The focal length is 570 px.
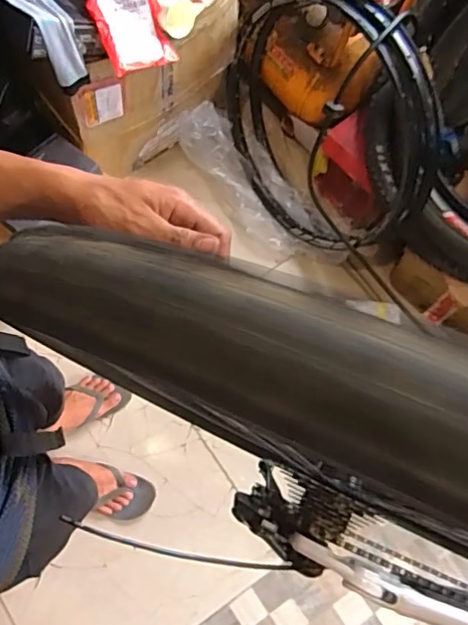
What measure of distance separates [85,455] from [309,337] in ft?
4.132

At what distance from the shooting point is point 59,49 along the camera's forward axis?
1.034m

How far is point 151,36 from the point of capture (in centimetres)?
110.9

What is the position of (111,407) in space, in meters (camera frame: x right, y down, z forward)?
(-0.322, 0.241, 1.399)

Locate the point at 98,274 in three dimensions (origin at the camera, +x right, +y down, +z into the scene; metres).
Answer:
(-0.065, -0.017, 0.255)

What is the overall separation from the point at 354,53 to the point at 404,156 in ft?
0.939

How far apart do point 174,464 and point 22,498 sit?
838 millimetres

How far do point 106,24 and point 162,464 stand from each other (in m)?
0.985

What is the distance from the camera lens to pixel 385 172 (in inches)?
53.73

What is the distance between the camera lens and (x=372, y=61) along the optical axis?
135.3 centimetres

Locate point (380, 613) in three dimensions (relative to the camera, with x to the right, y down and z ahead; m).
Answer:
(0.307, 0.673, 1.327)

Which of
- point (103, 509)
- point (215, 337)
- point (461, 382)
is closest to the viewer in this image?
point (461, 382)

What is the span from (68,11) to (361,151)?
0.773 m

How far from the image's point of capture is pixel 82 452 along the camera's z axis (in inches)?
53.44

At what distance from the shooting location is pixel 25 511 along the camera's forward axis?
23.04 inches

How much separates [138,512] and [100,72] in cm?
99.6

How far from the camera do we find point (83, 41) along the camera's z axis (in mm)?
1067

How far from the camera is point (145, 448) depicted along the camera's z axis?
1396mm

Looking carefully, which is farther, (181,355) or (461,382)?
(181,355)

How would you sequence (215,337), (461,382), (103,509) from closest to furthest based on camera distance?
(461,382) → (215,337) → (103,509)

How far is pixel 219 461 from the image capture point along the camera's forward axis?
4.599ft

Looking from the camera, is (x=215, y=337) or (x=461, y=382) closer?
(x=461, y=382)
